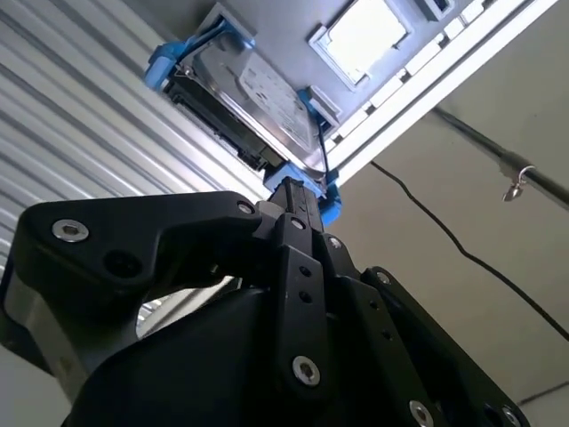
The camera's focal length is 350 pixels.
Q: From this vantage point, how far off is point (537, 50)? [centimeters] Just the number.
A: 102.4
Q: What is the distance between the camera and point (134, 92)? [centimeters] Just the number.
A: 32.1
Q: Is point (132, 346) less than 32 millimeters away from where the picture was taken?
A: No
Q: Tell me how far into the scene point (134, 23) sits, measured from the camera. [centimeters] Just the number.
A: 29.1
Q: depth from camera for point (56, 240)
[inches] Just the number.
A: 2.7
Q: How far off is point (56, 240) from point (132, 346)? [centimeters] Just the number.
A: 2.5
